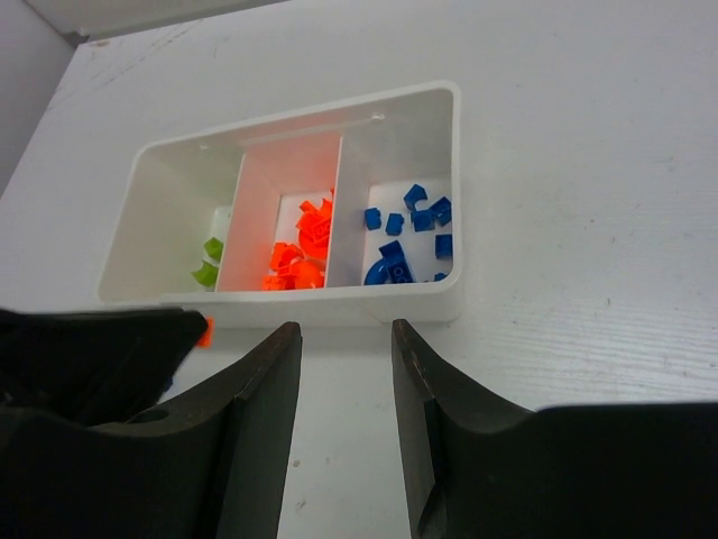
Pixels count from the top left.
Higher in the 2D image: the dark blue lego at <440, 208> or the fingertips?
the dark blue lego at <440, 208>
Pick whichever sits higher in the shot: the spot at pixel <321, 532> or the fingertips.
the fingertips
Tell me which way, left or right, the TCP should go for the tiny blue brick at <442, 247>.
right
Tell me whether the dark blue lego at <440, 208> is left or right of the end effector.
right
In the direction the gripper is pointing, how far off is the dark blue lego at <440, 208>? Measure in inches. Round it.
7
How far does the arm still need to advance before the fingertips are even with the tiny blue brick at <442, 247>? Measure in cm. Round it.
14
